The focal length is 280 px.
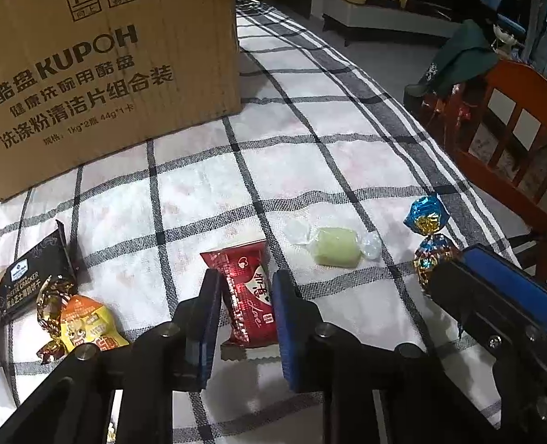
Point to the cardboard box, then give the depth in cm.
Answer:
(90, 81), 12.6 cm

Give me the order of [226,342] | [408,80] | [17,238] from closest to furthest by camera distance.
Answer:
[226,342], [17,238], [408,80]

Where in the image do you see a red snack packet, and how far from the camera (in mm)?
(249,293), 118 mm

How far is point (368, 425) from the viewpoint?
1.84 inches

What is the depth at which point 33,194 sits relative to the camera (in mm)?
162

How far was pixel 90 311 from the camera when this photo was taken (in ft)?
0.36

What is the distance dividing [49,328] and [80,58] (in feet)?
0.49

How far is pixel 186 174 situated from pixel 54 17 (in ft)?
0.44

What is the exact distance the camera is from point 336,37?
1.92 metres

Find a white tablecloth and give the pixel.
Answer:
(340,171)

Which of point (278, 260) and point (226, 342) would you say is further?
point (278, 260)

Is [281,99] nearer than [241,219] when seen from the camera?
No

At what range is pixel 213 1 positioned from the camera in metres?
0.12

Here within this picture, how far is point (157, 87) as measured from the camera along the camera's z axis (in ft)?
0.51

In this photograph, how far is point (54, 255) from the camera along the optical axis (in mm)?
124

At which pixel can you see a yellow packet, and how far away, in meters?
(89,323), 0.106 meters

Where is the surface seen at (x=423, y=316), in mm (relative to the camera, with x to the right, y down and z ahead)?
(84, 52, 132)

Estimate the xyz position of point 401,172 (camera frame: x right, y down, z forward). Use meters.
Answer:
(0.093, -0.034, 0.183)

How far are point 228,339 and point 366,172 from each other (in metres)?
0.14

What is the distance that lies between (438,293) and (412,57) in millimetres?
2555

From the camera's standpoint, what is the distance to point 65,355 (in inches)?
3.91

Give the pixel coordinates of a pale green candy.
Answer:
[333, 246]
